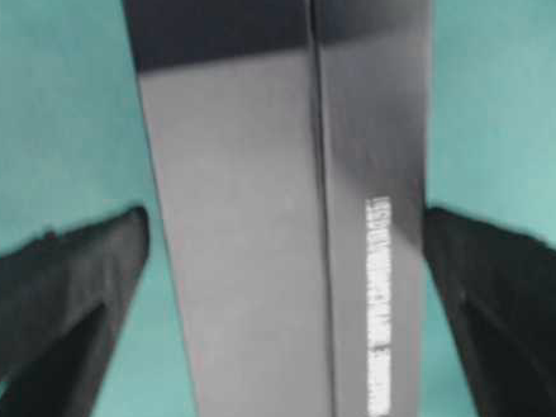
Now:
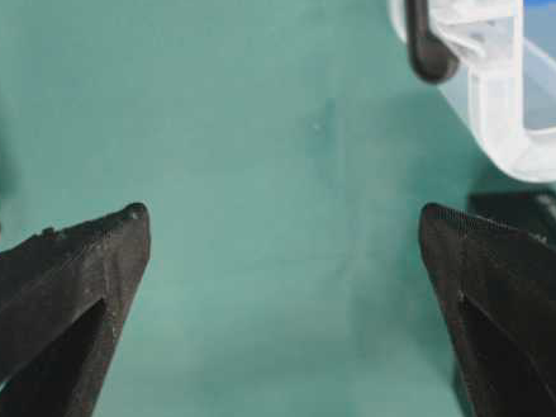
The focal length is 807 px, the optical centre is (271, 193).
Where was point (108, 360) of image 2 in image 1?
on the gripper
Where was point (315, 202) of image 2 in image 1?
out of view
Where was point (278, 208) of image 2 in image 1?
out of view
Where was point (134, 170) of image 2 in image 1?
out of view
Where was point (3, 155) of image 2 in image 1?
out of view
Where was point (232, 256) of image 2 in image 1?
out of view
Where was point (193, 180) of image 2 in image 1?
out of view
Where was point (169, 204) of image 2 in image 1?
out of view
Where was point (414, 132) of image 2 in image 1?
out of view
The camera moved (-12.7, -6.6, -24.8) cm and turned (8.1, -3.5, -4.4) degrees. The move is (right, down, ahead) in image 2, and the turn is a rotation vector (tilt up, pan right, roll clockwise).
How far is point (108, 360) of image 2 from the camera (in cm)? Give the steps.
In image 1: it moves with the camera, so can't triangulate
Depth ≈ 14.5 cm
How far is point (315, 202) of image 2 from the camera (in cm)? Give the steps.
In image 1: out of view, so can't triangulate
Depth ≈ 43.9 cm
